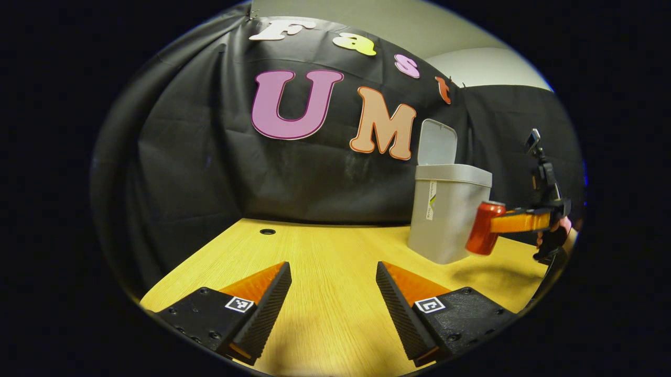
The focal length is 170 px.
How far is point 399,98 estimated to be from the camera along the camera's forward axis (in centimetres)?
60.8

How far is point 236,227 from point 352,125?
1.918ft

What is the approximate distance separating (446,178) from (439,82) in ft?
2.974

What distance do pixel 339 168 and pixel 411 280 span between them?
511mm

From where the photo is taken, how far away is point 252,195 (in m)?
0.543

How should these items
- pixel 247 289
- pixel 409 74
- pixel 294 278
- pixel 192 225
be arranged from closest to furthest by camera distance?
1. pixel 247 289
2. pixel 294 278
3. pixel 192 225
4. pixel 409 74

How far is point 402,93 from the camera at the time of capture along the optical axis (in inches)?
24.13

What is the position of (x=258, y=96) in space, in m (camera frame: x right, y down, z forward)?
(-0.251, -0.369, 0.433)

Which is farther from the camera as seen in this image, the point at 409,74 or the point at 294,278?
the point at 409,74

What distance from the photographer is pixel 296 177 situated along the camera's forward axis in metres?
0.556

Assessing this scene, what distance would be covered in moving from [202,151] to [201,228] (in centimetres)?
30.8

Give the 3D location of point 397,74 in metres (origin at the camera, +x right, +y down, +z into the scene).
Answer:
(0.319, -0.669, 0.590)

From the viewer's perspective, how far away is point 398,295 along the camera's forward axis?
0.084 m

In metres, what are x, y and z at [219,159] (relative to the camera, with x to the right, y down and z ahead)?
(-0.386, -0.127, 0.468)

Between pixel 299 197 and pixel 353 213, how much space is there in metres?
0.215

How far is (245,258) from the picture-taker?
32.2cm

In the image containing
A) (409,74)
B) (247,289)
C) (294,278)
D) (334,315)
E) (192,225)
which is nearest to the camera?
(247,289)

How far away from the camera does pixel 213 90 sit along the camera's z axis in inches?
13.85

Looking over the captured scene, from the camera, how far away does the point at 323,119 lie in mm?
512

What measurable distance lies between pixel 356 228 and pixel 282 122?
0.528m

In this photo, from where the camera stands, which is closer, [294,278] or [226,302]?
[226,302]

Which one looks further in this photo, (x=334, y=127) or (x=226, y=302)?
(x=334, y=127)

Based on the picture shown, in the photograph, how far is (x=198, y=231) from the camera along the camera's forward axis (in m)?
0.451
